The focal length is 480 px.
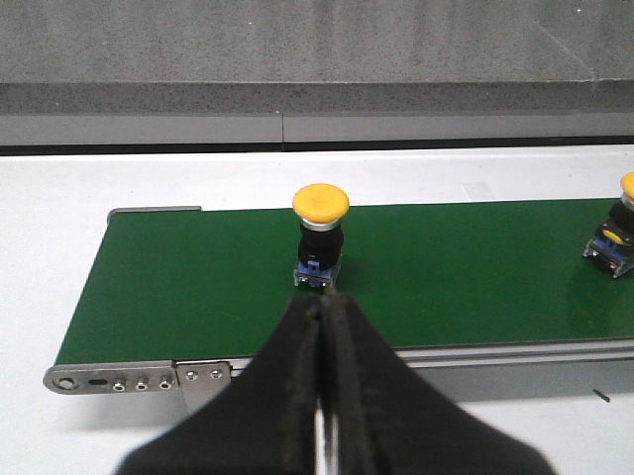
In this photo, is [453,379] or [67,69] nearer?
[453,379]

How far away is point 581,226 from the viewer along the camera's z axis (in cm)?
41.7

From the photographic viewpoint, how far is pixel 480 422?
0.068 metres

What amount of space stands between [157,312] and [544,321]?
0.271 meters

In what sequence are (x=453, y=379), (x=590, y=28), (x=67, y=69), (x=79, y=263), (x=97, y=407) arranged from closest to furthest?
(x=97, y=407)
(x=453, y=379)
(x=79, y=263)
(x=67, y=69)
(x=590, y=28)

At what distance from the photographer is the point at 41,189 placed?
550mm

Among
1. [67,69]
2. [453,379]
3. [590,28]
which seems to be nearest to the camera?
[453,379]

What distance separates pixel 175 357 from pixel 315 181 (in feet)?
1.010

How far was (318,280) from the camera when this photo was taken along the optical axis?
35.1 cm

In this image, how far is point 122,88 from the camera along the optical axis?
0.551 metres

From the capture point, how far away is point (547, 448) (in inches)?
13.45

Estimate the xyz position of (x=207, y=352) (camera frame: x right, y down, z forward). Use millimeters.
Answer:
(-72, 89, 316)

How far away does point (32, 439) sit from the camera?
0.339 m

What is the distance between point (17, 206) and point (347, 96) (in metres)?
0.384

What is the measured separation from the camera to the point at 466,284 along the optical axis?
366 mm

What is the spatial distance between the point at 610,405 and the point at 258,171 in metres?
0.416

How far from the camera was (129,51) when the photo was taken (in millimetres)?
606

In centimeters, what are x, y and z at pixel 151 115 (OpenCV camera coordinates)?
(-19.9, -12.0, 58.3)

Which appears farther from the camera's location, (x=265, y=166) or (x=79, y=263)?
(x=265, y=166)

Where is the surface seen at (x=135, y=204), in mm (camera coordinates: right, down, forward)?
(-200, -12, 533)

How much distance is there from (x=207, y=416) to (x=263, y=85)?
20.59 inches

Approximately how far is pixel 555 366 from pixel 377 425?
386mm

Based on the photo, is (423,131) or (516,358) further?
(423,131)
